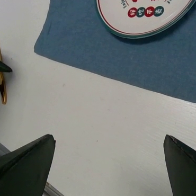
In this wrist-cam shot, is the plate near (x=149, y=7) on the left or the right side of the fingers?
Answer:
right
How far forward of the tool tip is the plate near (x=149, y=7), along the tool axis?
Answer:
28.9 cm
